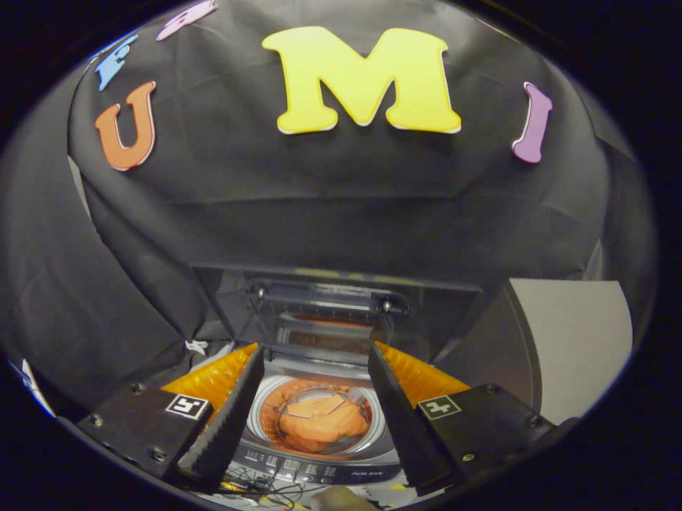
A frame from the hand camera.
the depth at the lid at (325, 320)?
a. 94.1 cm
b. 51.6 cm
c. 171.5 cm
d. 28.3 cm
d
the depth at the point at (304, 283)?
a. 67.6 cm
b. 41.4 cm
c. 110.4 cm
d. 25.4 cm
d
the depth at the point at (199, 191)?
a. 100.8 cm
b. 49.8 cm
b
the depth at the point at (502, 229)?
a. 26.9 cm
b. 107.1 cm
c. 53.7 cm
c
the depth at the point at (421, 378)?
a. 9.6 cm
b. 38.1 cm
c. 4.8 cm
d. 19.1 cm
a
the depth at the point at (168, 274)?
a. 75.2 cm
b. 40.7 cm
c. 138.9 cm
a
